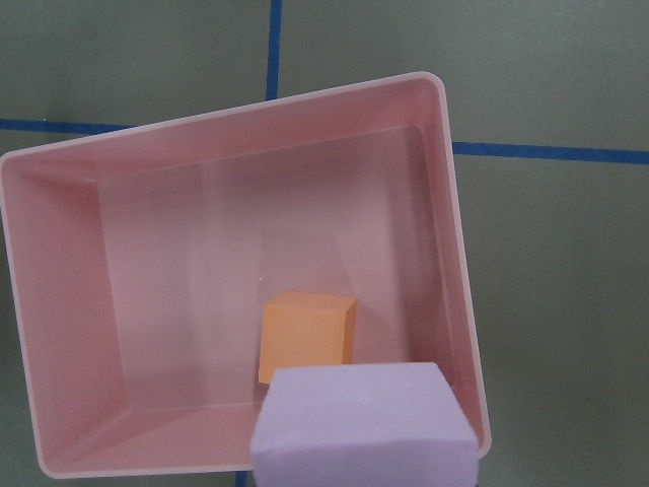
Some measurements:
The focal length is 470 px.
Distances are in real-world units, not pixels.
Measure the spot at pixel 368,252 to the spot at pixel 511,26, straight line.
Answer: About 21.4cm
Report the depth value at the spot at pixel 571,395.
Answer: About 37.6cm
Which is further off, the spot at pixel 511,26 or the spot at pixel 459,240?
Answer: The spot at pixel 511,26
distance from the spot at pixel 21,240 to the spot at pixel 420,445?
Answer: About 34.9cm
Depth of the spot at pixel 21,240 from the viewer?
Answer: About 35.6cm
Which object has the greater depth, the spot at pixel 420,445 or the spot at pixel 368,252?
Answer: The spot at pixel 368,252
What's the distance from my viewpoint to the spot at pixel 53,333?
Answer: About 37.3cm
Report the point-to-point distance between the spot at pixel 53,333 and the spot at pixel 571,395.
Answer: About 41.9cm
